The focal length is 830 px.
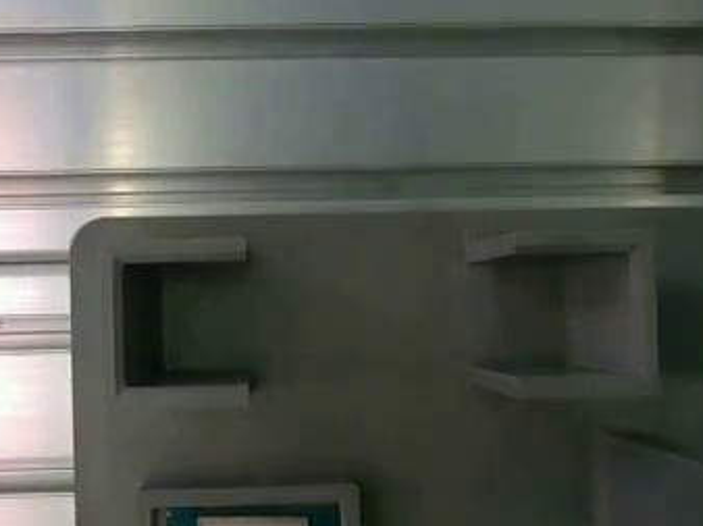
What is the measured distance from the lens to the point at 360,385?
0.224m

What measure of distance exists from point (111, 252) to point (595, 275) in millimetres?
119

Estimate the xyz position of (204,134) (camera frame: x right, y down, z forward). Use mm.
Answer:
(-41, -36, 228)

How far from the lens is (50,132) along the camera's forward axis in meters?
0.222

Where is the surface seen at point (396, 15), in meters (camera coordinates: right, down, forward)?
(0.012, -0.070, 0.236)

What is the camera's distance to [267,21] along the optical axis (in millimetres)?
231

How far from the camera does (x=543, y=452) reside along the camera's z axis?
0.230 meters

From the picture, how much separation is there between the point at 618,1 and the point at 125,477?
0.192 meters

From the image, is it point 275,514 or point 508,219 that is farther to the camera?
point 508,219

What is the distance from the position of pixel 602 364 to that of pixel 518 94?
3.15 inches

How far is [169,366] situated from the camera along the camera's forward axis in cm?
21.7

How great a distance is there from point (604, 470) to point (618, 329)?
49 mm

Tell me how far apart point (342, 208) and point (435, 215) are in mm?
26

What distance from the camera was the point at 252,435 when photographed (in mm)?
220

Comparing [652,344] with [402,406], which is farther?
[402,406]

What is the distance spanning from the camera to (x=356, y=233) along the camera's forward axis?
0.740 ft

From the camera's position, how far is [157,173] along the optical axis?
22.7 centimetres

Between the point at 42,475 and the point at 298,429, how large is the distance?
72mm

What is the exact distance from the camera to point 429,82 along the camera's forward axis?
237 millimetres

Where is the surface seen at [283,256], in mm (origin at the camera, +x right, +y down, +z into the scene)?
(-19, -2, 223)
